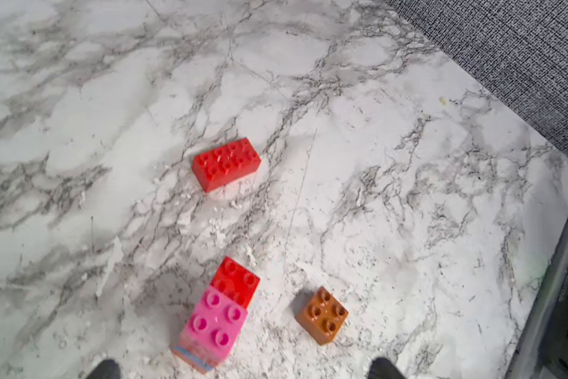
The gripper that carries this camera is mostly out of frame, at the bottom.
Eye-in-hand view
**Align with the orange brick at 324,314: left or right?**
right

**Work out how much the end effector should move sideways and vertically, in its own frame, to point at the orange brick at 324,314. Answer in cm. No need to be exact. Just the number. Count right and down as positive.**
7, 15

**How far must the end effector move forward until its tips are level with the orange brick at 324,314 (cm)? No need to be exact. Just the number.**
16

